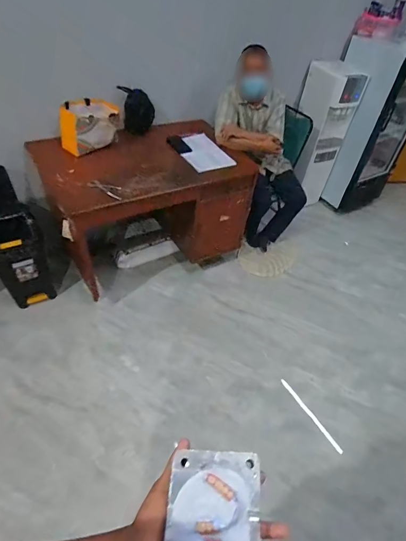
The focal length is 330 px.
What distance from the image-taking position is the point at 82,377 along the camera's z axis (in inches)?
64.14

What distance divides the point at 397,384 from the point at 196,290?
1.30 meters

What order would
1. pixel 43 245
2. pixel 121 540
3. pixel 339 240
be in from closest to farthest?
pixel 121 540
pixel 43 245
pixel 339 240

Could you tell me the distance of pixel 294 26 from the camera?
7.270 ft

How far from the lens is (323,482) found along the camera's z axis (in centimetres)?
136.4

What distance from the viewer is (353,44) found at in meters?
2.29

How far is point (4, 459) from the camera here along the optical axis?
137.3cm

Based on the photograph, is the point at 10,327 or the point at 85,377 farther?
the point at 10,327

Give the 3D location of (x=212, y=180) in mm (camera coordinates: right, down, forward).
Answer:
(57, -497, 1917)

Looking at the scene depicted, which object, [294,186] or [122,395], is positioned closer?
[122,395]

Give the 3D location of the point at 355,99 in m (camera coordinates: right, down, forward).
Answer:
(1.045, -1.150, 2.318)

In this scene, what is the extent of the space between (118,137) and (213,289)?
100.6cm

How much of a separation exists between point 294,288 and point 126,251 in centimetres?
113.6

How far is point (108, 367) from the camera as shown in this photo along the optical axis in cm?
169.0

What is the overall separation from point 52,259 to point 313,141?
182.3cm

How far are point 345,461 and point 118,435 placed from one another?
1067 mm

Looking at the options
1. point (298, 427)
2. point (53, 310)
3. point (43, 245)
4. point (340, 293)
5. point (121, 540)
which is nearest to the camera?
point (121, 540)

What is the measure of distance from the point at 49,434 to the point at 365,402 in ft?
5.08

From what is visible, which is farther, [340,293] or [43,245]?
[340,293]

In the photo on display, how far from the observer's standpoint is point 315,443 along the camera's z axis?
4.823ft

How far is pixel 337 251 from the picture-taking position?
96.25 inches

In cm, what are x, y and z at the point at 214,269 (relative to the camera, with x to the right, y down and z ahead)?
(8.3, 0.1, 222.0)

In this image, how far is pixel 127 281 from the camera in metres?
2.12
